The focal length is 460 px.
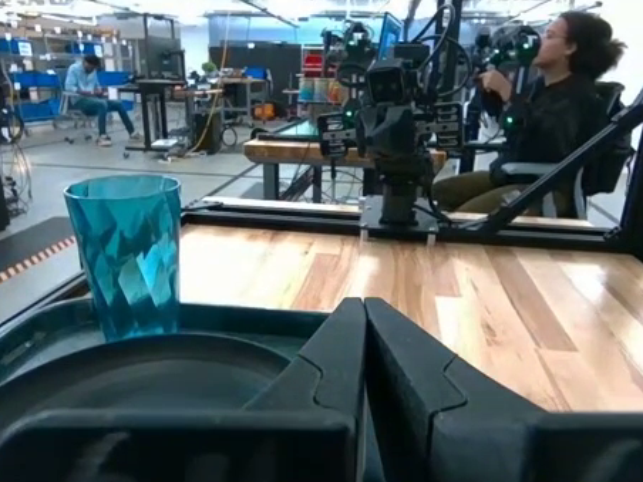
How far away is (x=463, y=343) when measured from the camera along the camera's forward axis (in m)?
0.472

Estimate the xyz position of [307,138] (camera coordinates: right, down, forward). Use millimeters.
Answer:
(-58, -441, 1986)

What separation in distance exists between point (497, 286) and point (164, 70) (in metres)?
5.921

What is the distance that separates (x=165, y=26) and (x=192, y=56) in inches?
17.56

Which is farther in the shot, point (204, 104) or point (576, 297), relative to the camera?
point (204, 104)

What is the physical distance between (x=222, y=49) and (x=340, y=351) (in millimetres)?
6108

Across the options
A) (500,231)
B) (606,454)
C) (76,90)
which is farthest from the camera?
(76,90)

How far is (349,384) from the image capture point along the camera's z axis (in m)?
0.065

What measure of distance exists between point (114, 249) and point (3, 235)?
369.8 centimetres

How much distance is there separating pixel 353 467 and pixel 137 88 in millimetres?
6295

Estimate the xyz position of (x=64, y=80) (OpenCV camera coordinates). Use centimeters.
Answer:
(-321.6, -201.3, 573.5)

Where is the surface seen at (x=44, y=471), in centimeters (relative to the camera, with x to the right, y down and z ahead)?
(-2.2, 1.8, 3.6)

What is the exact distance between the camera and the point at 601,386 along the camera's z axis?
40.9cm

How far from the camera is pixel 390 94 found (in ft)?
1.904

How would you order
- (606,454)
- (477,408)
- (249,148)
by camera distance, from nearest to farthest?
(606,454) → (477,408) → (249,148)

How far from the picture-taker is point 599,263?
2.263 feet

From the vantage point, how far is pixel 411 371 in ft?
0.228

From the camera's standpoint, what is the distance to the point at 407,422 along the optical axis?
0.070 meters

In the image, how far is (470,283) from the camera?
0.610 meters

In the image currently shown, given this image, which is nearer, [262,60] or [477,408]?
[477,408]

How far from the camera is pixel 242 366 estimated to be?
38.9 cm

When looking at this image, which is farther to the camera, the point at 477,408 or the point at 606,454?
the point at 477,408

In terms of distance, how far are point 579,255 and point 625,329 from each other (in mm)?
238
